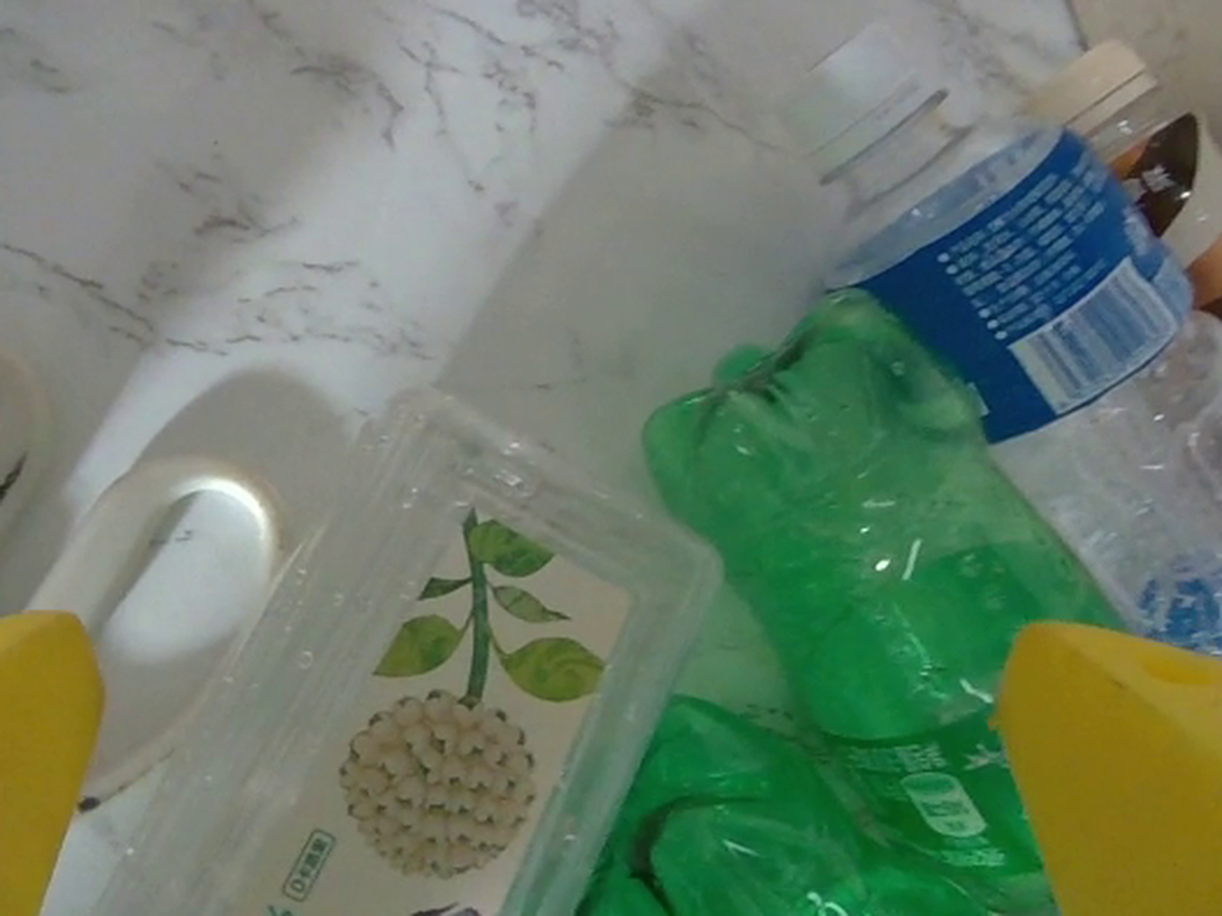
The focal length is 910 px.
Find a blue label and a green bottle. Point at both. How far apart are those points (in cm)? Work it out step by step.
Blue label: at (1056, 293), depth ~ 17.7 cm
Green bottle: at (891, 562), depth ~ 15.8 cm
Offset across the image ~ 6.3 cm
Depth offset = 17.7 - 15.8 = 1.9 cm
Total distance = sqrt(offset across the image**2 + depth offset**2) = sqrt(6.3**2 + 1.9**2) = 6.6 cm
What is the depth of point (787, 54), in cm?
24.3
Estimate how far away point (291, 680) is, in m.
0.113
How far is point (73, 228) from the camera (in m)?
0.169
